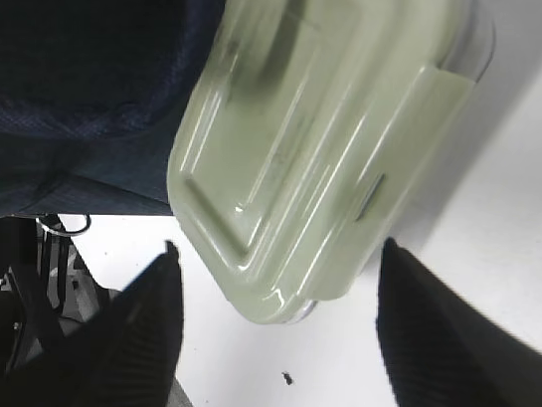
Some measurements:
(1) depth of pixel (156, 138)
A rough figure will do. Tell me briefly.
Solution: Roughly 24 cm.
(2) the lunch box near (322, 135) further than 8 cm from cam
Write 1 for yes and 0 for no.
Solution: 1
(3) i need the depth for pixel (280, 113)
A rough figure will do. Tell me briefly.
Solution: Depth: 17 cm.
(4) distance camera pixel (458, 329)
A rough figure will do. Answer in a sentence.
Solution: Its depth is about 8 cm.
